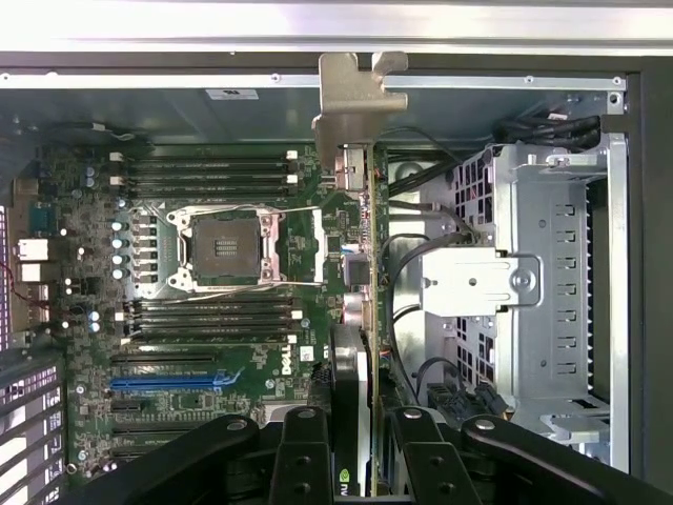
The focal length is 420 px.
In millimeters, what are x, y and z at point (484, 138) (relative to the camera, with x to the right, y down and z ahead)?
(127, -101, 351)

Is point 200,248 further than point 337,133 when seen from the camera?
Yes

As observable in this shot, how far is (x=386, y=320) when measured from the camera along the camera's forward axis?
369 millimetres

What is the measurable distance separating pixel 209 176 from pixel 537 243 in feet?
0.883

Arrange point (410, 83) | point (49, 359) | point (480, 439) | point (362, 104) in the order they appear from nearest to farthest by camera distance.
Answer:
point (480, 439) → point (362, 104) → point (410, 83) → point (49, 359)

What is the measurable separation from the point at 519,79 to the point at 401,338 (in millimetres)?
237

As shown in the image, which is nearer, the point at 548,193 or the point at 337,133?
the point at 337,133

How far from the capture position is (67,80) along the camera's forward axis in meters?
0.212

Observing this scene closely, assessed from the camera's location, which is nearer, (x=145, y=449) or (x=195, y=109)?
(x=195, y=109)

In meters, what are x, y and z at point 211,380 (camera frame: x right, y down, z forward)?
(-0.107, 0.106, 0.356)

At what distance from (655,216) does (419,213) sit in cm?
19.0

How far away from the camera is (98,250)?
1.174 ft

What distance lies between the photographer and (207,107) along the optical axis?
27.4cm

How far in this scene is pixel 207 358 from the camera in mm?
359

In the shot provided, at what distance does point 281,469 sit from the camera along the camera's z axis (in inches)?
3.11

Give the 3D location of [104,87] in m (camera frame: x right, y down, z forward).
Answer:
(-0.120, -0.088, 0.213)

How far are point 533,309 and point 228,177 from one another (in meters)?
0.266

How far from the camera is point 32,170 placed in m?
0.338

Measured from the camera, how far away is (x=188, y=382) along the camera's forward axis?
35.7 centimetres

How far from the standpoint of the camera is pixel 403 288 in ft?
1.243

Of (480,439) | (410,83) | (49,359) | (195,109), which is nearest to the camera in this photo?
(480,439)

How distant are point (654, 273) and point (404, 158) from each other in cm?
21.5

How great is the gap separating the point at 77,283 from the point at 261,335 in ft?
0.538
